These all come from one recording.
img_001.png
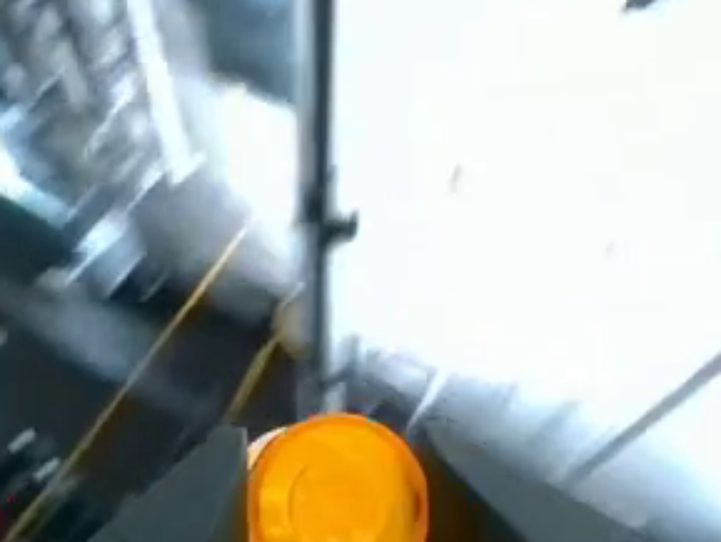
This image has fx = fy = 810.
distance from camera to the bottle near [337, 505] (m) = 0.10
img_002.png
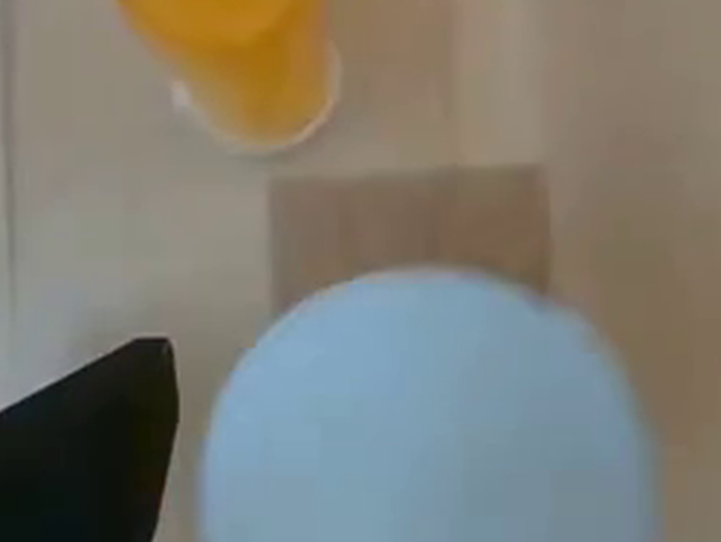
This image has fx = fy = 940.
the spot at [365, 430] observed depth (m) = 0.09
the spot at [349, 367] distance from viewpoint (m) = 0.09
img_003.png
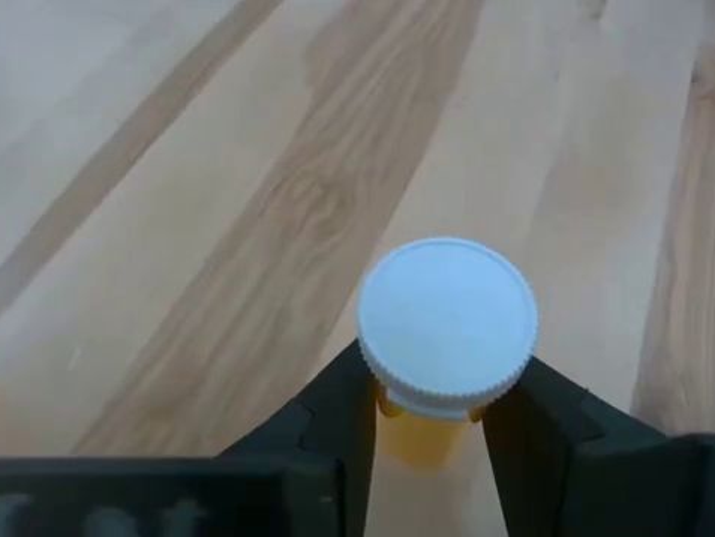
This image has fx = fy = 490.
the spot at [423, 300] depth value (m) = 0.07
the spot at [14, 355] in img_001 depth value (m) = 4.16
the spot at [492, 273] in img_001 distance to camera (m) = 2.93
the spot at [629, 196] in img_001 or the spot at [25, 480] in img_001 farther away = spot at [25, 480] in img_001
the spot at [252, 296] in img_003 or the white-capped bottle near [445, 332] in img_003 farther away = spot at [252, 296] in img_003
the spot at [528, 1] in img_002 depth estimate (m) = 0.16
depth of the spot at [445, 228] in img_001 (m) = 2.86
